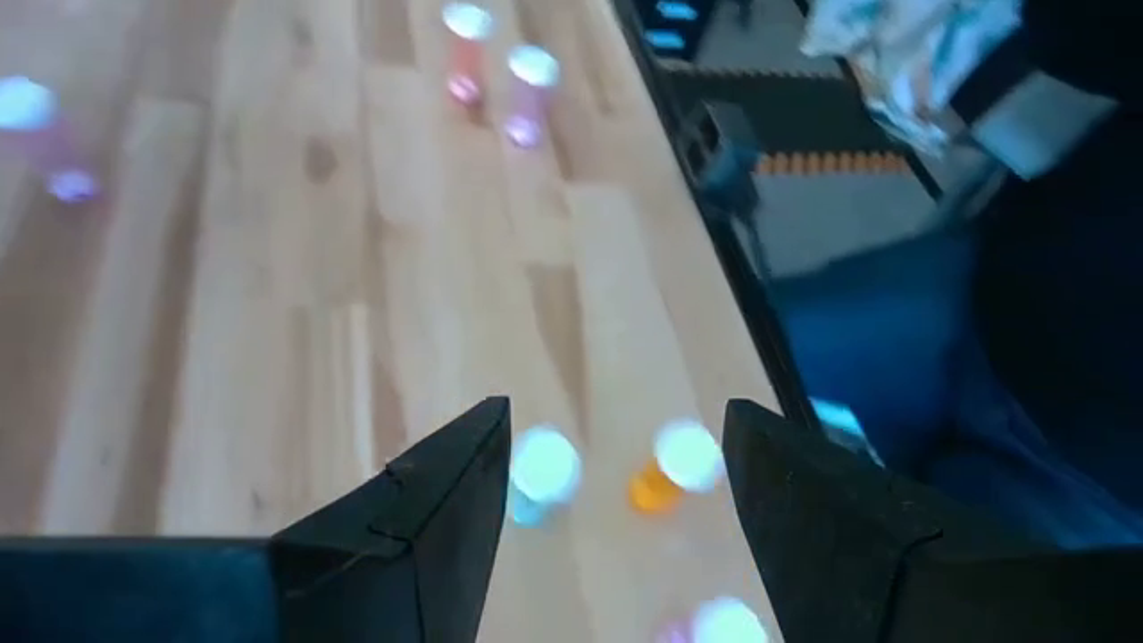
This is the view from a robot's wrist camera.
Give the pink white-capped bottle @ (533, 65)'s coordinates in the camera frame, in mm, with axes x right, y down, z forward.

-27, -167, 369

